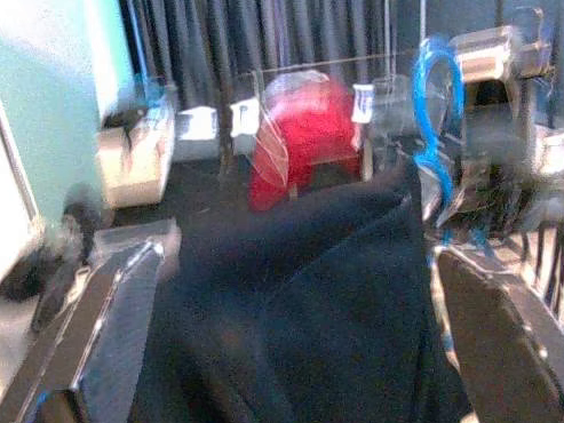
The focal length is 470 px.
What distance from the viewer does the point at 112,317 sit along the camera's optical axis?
77 millimetres

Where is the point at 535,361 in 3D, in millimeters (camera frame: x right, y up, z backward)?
(39, -23, -74)

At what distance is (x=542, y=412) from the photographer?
7.2 centimetres

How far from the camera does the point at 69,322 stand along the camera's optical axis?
7.7cm

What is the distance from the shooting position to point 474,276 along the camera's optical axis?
95 mm

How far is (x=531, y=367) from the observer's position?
0.074m

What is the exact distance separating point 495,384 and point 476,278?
0.020 metres

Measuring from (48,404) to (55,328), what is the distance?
0.054 feet

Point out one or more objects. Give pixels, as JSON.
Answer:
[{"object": "hanger hook", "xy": [435, 97]}, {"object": "dark garment", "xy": [314, 316]}]

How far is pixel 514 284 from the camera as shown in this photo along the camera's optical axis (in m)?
0.087

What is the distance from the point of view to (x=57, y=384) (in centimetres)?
6.5

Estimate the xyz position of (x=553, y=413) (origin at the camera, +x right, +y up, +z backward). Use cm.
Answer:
(3.9, -2.9, -6.9)

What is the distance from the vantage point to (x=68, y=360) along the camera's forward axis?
6.9cm
